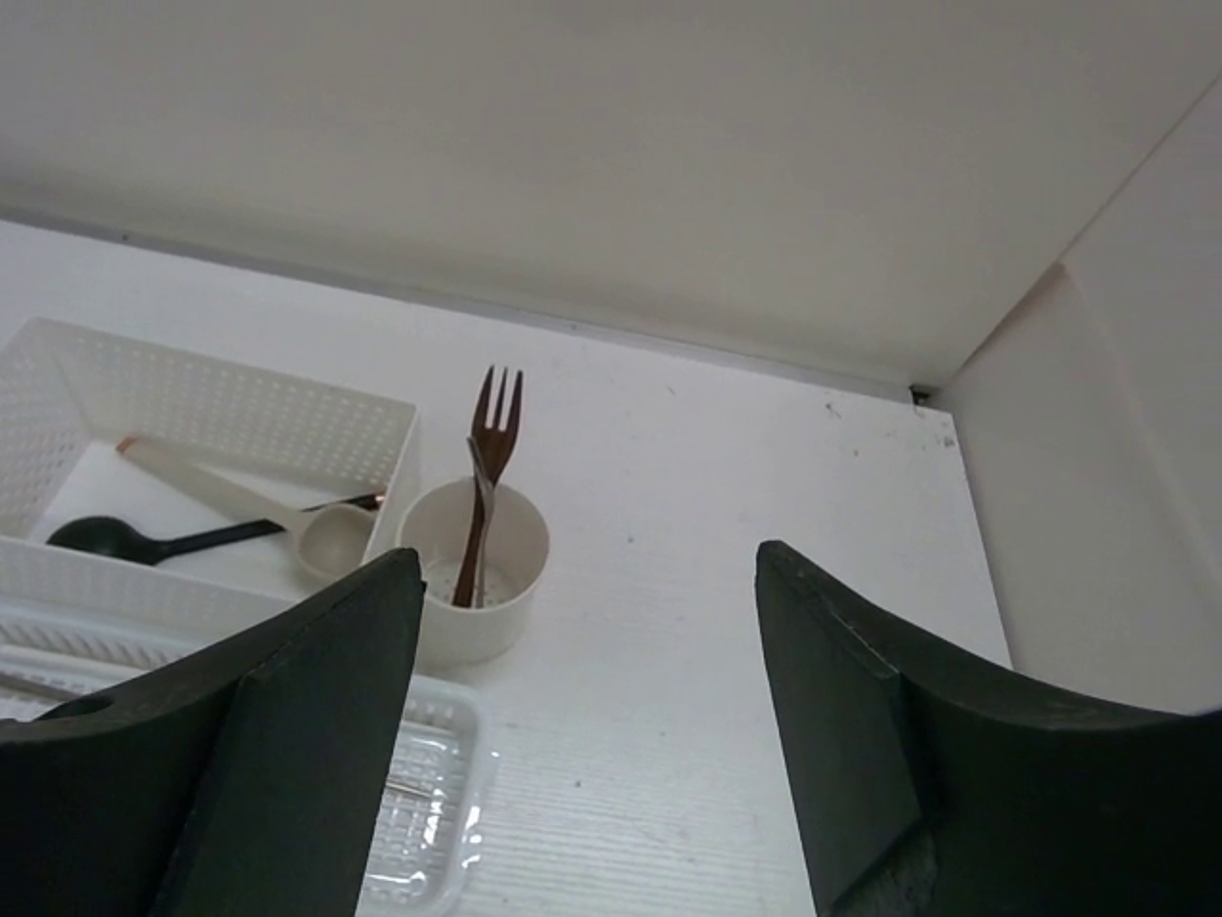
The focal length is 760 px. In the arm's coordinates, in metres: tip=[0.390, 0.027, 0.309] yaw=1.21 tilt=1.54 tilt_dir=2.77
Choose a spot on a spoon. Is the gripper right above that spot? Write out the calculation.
Spoon: pixel (329, 535)
Where the gripper would land: (487, 853)
Error right in the picture ~ -0.105 m
Error up in the picture ~ 0.152 m
Picture right, in the arm's axes = (cos(yaw), sin(yaw)) = (cos(1.21), sin(1.21)) = (0.353, 0.936)
Picture up, in the arm's axes = (-sin(yaw), cos(yaw)) = (-0.936, 0.353)
Move = error right * picture right + error up * picture up = -0.105 * (0.353, 0.936) + 0.152 * (-0.936, 0.353) = (-0.179, -0.045) m
New position = tip + move = (0.390, 0.027) + (-0.179, -0.045) = (0.211, -0.018) m
Distance to move = sqrt((-0.179)**2 + (-0.045)**2) = 0.185 m
Lined up (within 0.02 m)? 0.185 >= 0.02, so no
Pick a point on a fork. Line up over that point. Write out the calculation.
Fork: pixel (493, 430)
Where the gripper would land: (487, 853)
Error right in the picture ~ -0.022 m
Error up in the picture ~ 0.172 m
Picture right, in the arm's axes = (cos(yaw), sin(yaw)) = (cos(1.21), sin(1.21)) = (0.353, 0.936)
Picture up, in the arm's axes = (-sin(yaw), cos(yaw)) = (-0.936, 0.353)
Move = error right * picture right + error up * picture up = -0.022 * (0.353, 0.936) + 0.172 * (-0.936, 0.353) = (-0.169, 0.040) m
New position = tip + move = (0.390, 0.027) + (-0.169, 0.040) = (0.221, 0.067) m
Distance to move = sqrt((-0.169)**2 + 0.040**2) = 0.174 m
Lined up before moving (within 0.02 m)? 0.174 >= 0.02, so no
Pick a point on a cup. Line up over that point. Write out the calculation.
Cup: pixel (455, 635)
Where the gripper would land: (487, 853)
Error right in the picture ~ -0.029 m
Error up in the picture ~ 0.087 m
Picture right, in the arm's axes = (cos(yaw), sin(yaw)) = (cos(1.21), sin(1.21)) = (0.353, 0.936)
Picture up, in the arm's axes = (-sin(yaw), cos(yaw)) = (-0.936, 0.353)
Move = error right * picture right + error up * picture up = -0.029 * (0.353, 0.936) + 0.087 * (-0.936, 0.353) = (-0.092, 0.004) m
New position = tip + move = (0.390, 0.027) + (-0.092, 0.004) = (0.298, 0.031) m
Distance to move = sqrt((-0.092)**2 + 0.004**2) = 0.092 m
Lined up before moving (within 0.02 m)? 0.092 >= 0.02, so no
